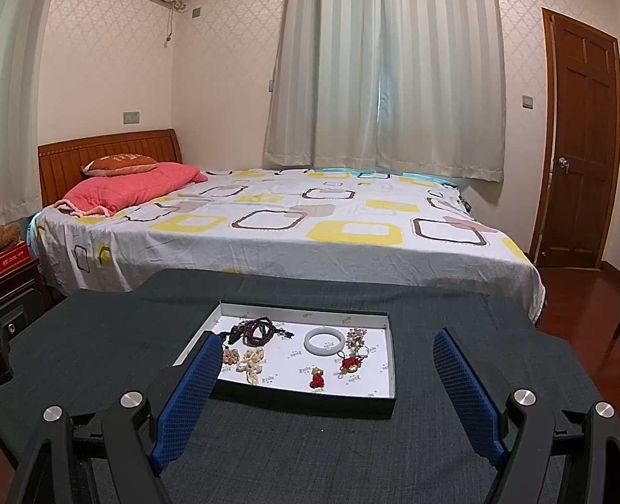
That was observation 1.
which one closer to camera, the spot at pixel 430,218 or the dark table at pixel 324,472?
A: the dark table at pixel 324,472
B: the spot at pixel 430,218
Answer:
A
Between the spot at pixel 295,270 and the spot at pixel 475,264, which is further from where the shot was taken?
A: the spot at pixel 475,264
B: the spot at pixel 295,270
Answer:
B
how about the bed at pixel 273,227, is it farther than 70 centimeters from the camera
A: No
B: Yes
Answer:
B
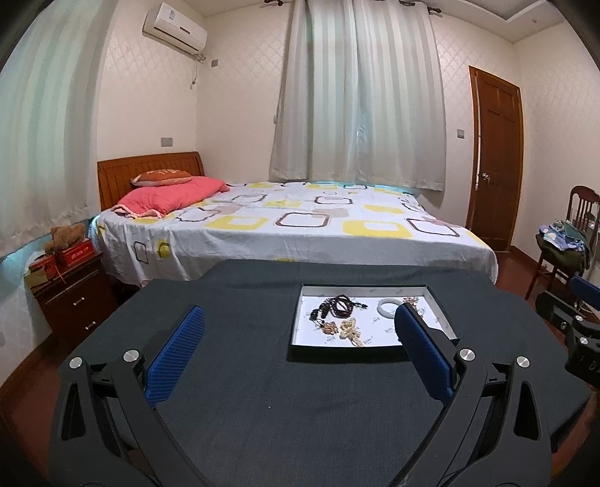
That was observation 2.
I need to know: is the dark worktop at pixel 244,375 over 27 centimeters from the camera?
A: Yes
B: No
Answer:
A
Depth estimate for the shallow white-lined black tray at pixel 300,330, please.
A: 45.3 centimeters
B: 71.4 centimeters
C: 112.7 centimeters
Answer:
A
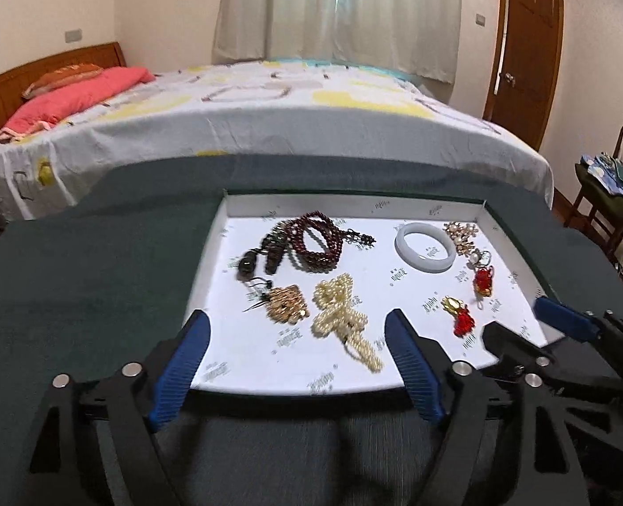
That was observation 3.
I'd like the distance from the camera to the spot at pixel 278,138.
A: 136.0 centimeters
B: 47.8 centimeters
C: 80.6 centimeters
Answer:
B
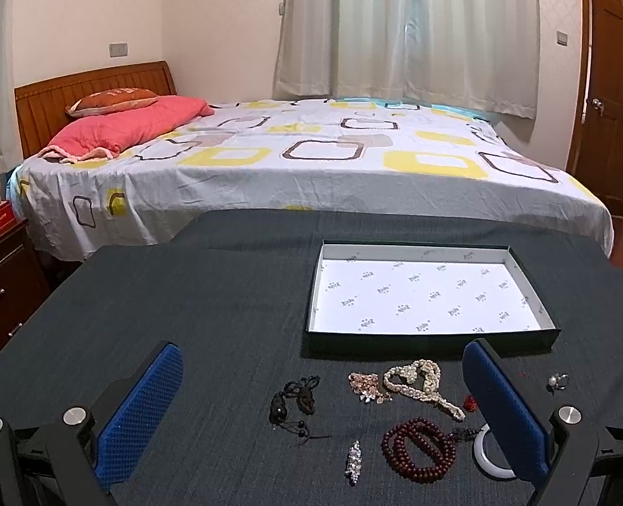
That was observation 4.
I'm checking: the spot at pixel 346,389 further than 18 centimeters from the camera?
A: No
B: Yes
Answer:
B
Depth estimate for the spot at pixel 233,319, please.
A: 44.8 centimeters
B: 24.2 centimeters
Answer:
A
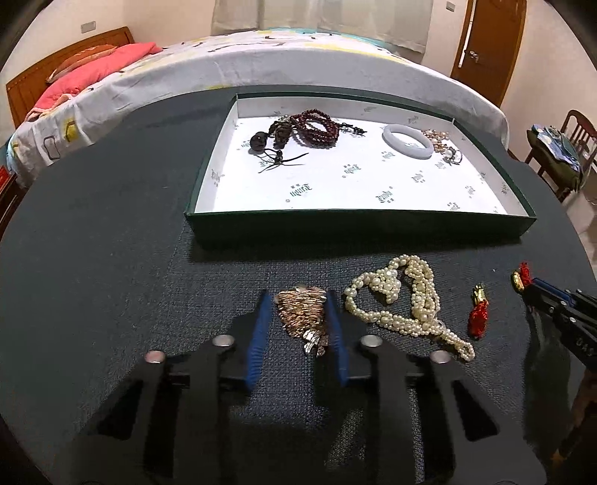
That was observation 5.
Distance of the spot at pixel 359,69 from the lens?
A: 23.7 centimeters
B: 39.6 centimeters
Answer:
B
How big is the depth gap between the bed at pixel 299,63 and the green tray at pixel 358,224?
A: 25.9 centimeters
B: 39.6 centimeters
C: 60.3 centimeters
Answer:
A
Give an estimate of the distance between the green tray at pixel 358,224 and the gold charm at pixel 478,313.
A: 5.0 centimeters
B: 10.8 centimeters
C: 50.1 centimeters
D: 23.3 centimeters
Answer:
B
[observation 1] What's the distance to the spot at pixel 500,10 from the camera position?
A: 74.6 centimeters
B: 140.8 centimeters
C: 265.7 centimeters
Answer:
B
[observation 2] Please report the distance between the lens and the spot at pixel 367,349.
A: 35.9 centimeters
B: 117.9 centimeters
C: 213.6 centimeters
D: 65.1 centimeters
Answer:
A
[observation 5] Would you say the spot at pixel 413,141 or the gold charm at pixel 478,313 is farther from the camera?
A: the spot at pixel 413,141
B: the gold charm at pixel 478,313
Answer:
A
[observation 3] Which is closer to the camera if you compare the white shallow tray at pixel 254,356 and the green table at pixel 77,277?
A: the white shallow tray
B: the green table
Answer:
A
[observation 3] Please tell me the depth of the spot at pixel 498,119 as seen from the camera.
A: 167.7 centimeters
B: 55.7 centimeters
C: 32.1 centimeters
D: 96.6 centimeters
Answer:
A
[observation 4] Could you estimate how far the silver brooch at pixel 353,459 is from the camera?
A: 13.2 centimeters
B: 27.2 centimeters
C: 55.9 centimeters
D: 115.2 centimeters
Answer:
B
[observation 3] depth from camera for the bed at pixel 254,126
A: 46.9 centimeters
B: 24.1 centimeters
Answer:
A
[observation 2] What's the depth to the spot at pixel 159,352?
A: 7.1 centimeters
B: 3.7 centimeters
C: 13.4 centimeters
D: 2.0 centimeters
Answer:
A
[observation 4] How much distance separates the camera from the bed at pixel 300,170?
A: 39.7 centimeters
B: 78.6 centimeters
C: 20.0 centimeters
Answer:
B
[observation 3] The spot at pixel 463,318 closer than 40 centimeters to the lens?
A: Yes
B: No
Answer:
A
